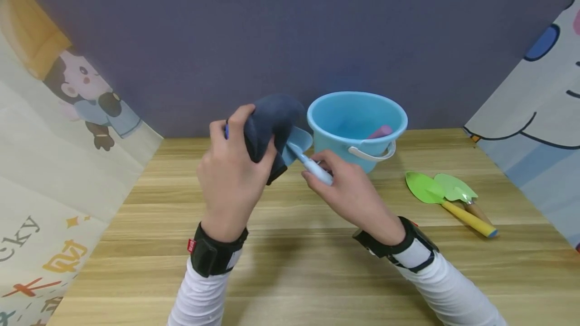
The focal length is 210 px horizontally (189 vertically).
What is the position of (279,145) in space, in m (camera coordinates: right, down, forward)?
(-0.012, -0.028, 0.296)

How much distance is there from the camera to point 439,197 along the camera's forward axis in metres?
0.507

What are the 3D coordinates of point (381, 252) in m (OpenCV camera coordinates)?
(0.127, 0.135, 0.287)

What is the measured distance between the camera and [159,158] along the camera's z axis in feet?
2.154

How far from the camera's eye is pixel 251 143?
0.246m

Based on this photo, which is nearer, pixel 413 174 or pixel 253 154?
pixel 253 154

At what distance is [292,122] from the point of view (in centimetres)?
27.9

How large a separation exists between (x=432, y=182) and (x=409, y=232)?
0.348 metres

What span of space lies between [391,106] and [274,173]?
338 millimetres

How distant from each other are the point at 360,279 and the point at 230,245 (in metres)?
0.283

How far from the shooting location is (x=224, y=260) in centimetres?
25.4

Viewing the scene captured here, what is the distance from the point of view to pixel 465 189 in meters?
0.512

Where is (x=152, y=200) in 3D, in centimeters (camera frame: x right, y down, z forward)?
(-34.4, 10.6, 53.7)

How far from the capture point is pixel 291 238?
18.23 inches

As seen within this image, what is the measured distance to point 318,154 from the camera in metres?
0.312

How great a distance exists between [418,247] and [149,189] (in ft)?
2.000

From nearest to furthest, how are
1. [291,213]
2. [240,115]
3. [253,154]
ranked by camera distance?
[240,115] < [253,154] < [291,213]

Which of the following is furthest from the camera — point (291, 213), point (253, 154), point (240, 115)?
point (291, 213)

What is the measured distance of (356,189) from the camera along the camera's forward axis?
268 mm

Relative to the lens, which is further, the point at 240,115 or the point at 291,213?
the point at 291,213

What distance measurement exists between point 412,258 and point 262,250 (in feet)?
0.951

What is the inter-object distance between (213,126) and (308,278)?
0.356m
